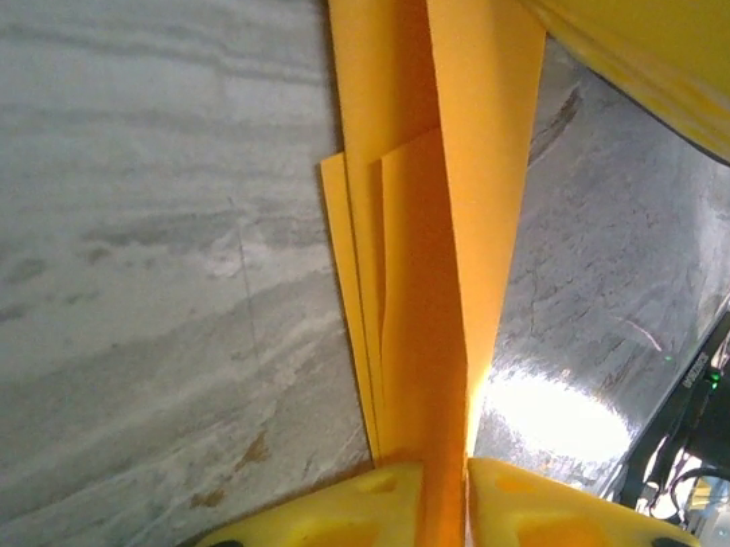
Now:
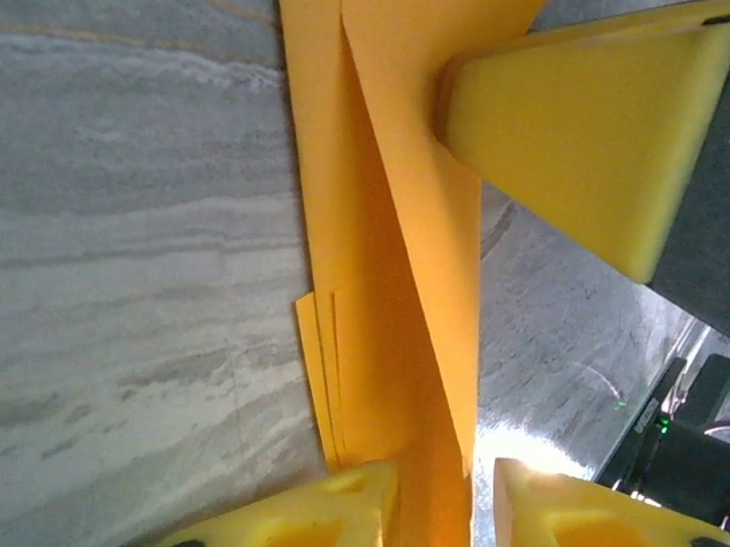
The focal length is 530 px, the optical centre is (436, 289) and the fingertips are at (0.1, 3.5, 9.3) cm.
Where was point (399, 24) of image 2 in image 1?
out of view
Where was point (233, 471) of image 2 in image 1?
[246, 377]
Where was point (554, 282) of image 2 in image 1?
[616, 201]
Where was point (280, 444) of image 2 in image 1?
[304, 350]
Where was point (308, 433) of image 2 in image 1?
[338, 341]
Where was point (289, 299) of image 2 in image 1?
[312, 158]
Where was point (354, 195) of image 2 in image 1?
[393, 24]
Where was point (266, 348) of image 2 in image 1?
[284, 221]
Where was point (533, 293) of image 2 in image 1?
[593, 209]
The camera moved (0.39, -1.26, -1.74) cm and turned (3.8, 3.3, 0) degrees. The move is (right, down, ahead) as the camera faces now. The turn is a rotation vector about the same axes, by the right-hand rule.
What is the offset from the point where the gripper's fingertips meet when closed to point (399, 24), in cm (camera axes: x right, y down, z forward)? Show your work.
In image 1: out of view, so can't triangulate
Estimated depth: about 7.8 cm
Right of the camera = (x - centre x) * depth / focal length = (399 - 436) * 7.8 / 530 = -0.5 cm
Down from the camera = (y - centre y) * depth / focal length = (24 - 289) * 7.8 / 530 = -3.9 cm
From the fingertips = (right, down, depth) - fingertips = (-0.5, -3.9, 7.8) - (0.1, 3.5, 9.3) = (-0.6, -7.4, -1.5) cm
Between the fingers? no
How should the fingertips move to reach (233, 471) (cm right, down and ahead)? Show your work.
In image 1: (246, 377)
Lens distortion: small
With the camera's turn undone = (246, 377) rotated by (-3.8, -3.3, 0) degrees = (208, 416)
Disparity in y = 416 - 471 = -55 px
Pixels from centre = 416 - 289 = 127 px
Depth = (focal length * move down - pixels from centre * move ahead) / disparity = (530 * (-1.26) - 127 * (-1.74)) / (-55) = (-667.8 - (-220.98)) / (-55) = -446.82 / (-55) = 8.1 cm
Right of the camera = (x - centre x) * depth / focal length = (233 - 436) * 8.1 / 530 = -3.1 cm
Down from the camera = (y - centre y) * depth / focal length = (471 - 289) * 8.1 / 530 = 2.8 cm
From the fingertips = (right, down, depth) - fingertips = (-3.1, 2.8, 8.1) - (0.1, 3.5, 9.3) = (-3.2, -0.7, -1.2) cm
Between the fingers? maybe
